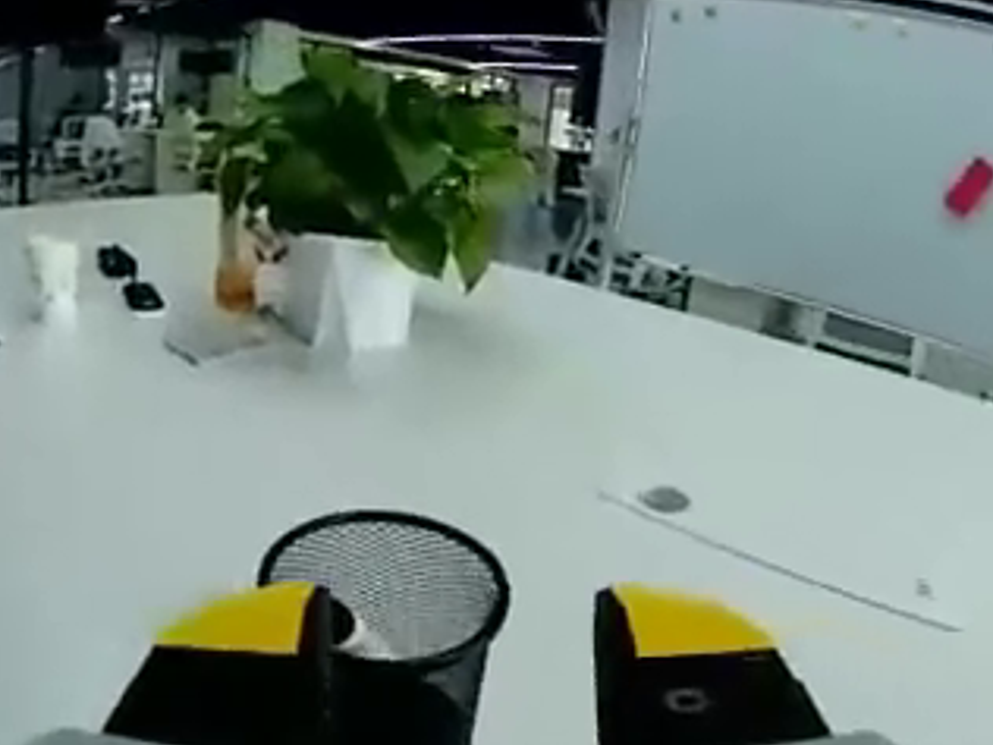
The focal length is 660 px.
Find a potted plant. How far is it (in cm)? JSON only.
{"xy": [384, 171], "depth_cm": 62.9}
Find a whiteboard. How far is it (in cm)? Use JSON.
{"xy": [812, 124], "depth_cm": 106.9}
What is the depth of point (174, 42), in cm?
511.4
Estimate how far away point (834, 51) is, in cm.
101.7
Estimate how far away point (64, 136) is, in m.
4.807
